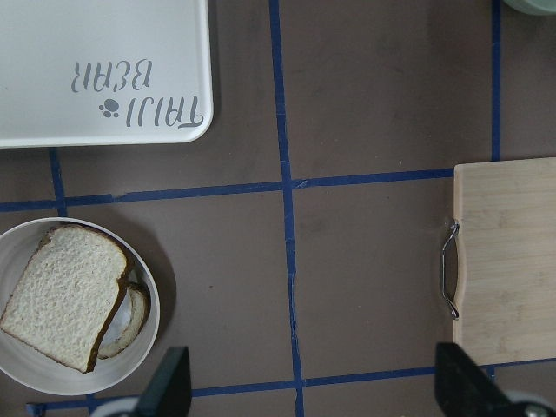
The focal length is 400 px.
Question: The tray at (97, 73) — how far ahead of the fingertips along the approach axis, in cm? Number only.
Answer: 27.4

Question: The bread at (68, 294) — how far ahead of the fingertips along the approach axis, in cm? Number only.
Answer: 24.5

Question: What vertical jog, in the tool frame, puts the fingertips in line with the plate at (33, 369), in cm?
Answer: down 15.3

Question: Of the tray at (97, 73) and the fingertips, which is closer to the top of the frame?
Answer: The tray at (97, 73)

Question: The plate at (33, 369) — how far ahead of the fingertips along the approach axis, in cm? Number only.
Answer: 27.1

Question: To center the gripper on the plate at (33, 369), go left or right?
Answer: left

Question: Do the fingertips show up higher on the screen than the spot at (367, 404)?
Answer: Yep

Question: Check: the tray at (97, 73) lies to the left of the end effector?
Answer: Yep

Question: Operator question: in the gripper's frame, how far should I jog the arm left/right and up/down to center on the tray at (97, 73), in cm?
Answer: left 20.0, up 16.7

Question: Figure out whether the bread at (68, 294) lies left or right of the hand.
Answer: left

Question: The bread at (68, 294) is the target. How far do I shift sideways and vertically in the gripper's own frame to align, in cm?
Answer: left 22.8, down 5.8

